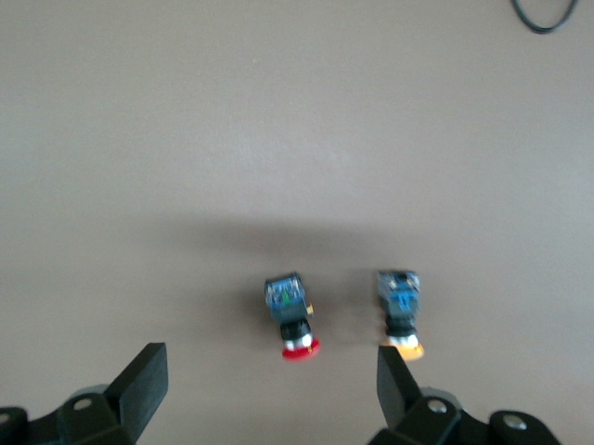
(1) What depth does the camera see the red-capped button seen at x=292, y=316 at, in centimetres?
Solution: 33.6 centimetres
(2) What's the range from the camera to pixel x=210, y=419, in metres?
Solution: 0.371 metres
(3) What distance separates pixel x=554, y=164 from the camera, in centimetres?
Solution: 35.9 centimetres
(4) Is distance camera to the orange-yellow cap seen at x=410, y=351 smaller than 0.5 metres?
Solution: yes
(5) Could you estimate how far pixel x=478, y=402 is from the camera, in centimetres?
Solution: 38.0 centimetres
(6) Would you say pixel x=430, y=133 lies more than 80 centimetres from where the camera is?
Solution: no
